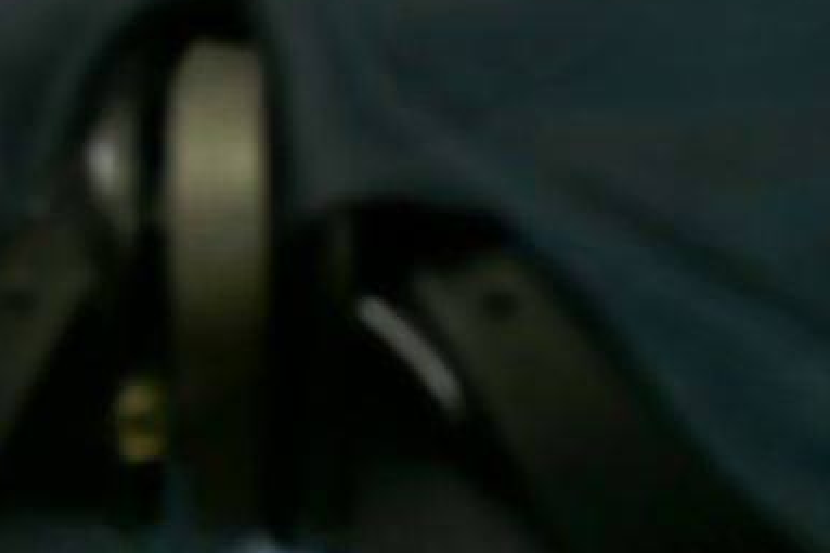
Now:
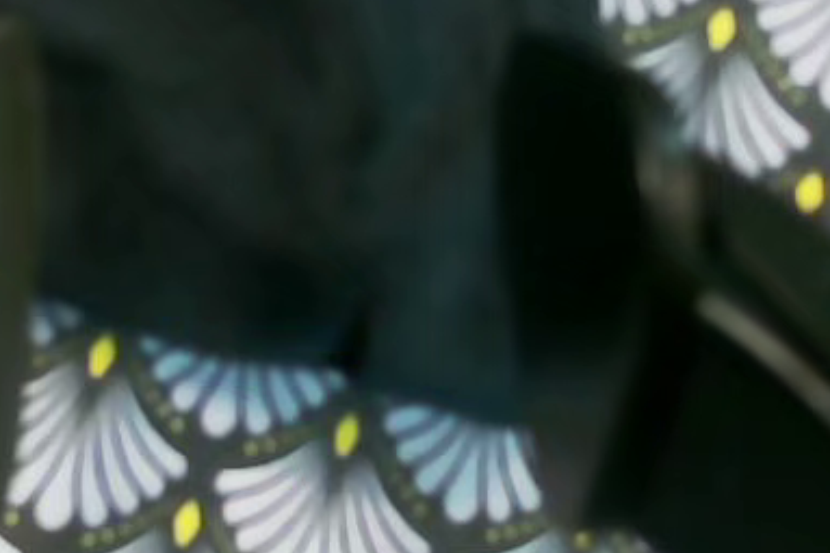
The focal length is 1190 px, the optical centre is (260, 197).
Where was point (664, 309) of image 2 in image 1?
on the gripper
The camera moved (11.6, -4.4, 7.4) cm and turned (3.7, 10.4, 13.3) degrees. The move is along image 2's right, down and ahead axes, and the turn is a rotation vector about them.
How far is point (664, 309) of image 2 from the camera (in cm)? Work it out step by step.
Same point in image 1: it moves with the camera, so can't triangulate
Depth ~ 8.2 cm
